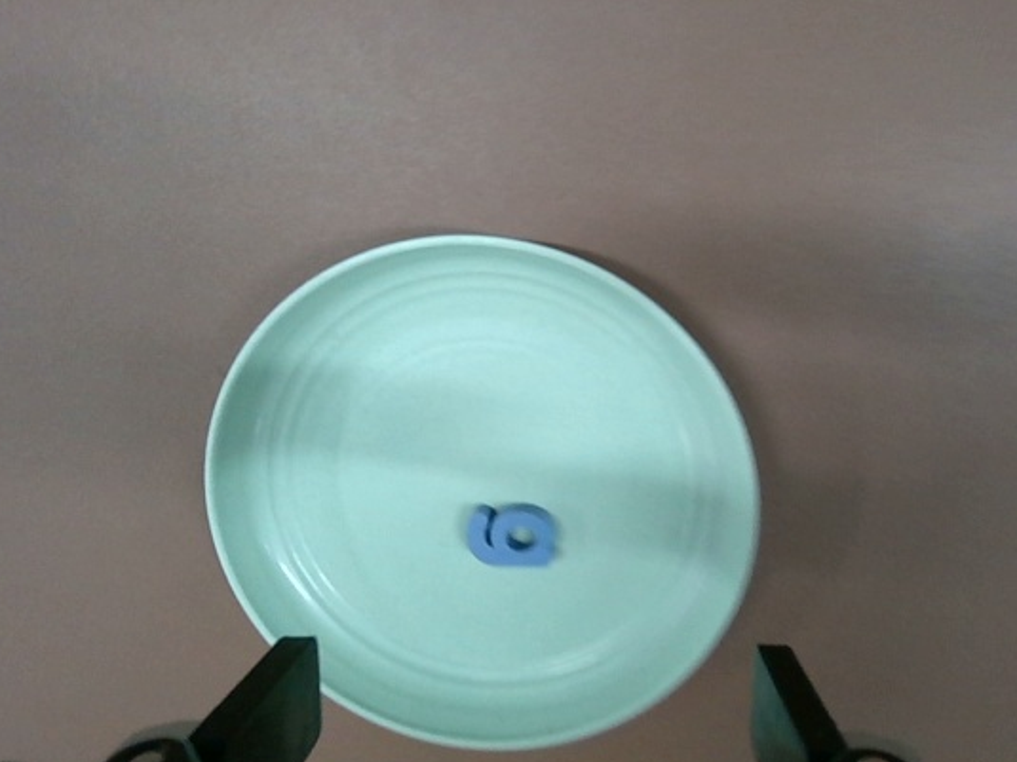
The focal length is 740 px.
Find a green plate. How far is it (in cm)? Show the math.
Location: (449, 375)
Edges: (283, 303), (684, 679)
Size in pixels = √((684 - 283)² + (679 - 303)²) = 550 px
Physical size ≈ 19.8 cm
Depth = focal length · physical size / size in pixels = 740 · 19.8 / 550 = 26.6 cm
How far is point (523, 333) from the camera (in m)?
0.268
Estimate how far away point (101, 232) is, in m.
0.271
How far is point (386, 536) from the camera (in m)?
0.294
